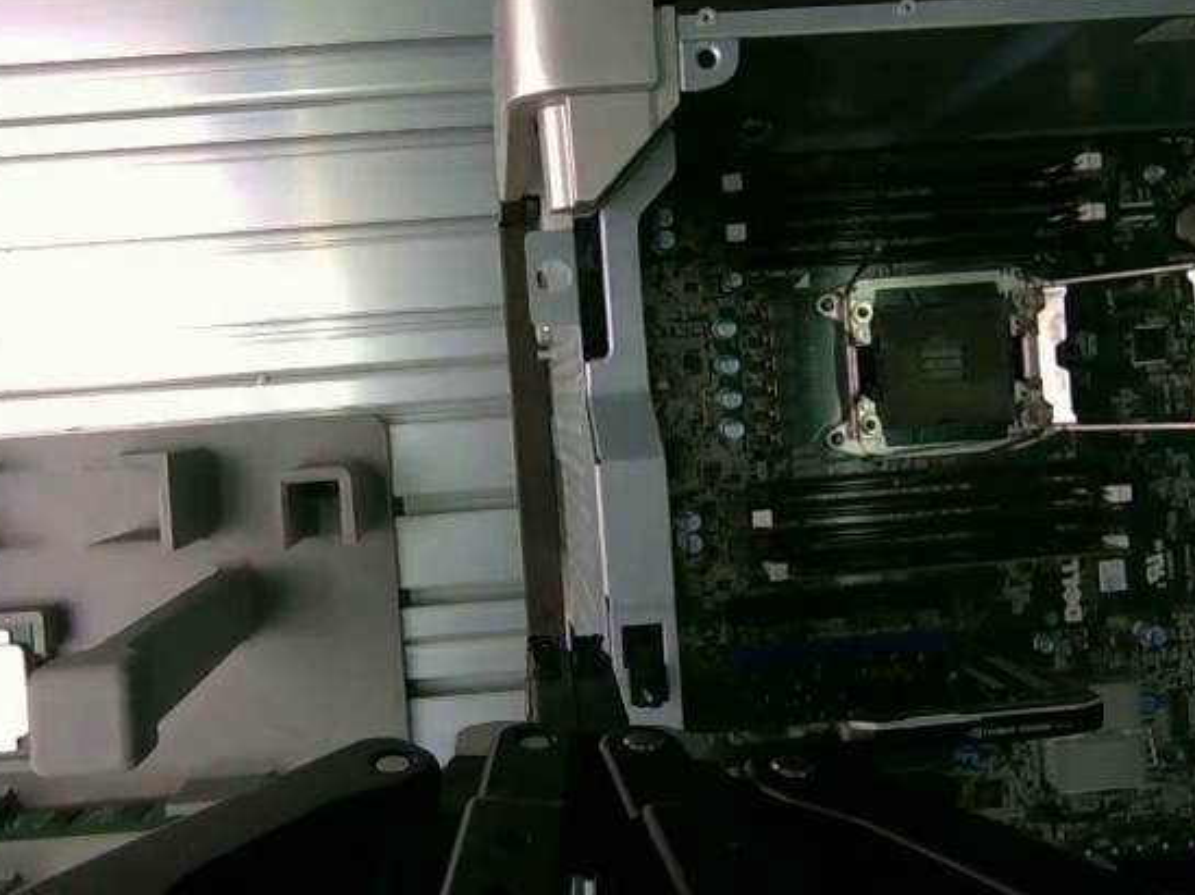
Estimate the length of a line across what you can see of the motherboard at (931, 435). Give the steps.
Physical size ≈ 25.9 cm
Opposite edges: (931, 153), (931, 771)
Size in pixels = 771 − 153 = 618 px
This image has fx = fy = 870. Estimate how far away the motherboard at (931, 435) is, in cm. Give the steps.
Distance from the camera = focal length × physical size ÷ size in pixels = 870 × 25.9 ÷ 618 = 36.5 cm
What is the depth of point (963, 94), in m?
0.30
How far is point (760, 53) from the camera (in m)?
0.22
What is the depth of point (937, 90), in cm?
29.2
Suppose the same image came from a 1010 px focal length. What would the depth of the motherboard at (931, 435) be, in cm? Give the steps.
Distance from the camera = focal length × physical size ÷ size in pixels = 1010 × 25.9 ÷ 618 = 42.3 cm
